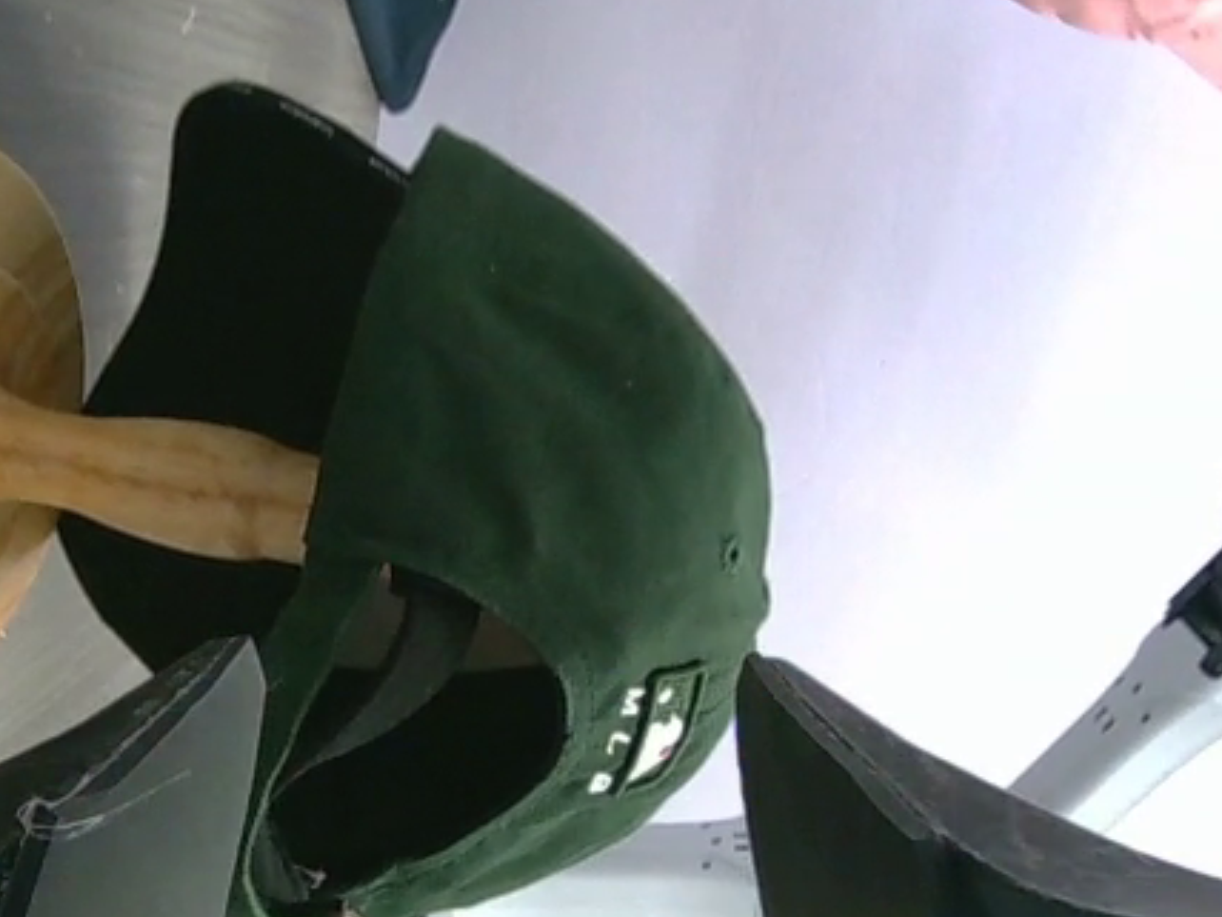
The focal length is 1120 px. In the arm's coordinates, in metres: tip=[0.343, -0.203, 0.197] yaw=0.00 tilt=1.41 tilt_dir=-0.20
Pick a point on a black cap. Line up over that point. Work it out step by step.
Black cap: at (215, 275)
Where the gripper would land: left of the picture
Offset right in the picture ~ 0.151 m
Offset up in the picture ~ -0.116 m
Picture right, in the arm's axes = (cos(yaw), sin(yaw)) = (cos(0.00), sin(0.00)) = (1.000, 0.000)
Picture up, in the arm's axes = (-sin(yaw), cos(yaw)) = (0.000, 1.000)
Move = offset right * picture right + offset up * picture up = 0.151 * (1.000, 0.000) + (-0.116) * (0.000, 1.000) = (0.151, -0.116) m
New position = tip + move = (0.343, -0.203) + (0.151, -0.116) = (0.494, -0.319) m
Length of the move = sqrt(0.151**2 + (-0.116)**2) = 0.190 m
Lined up to begin with (within 0.02 m)? 0.190 >= 0.02, so no
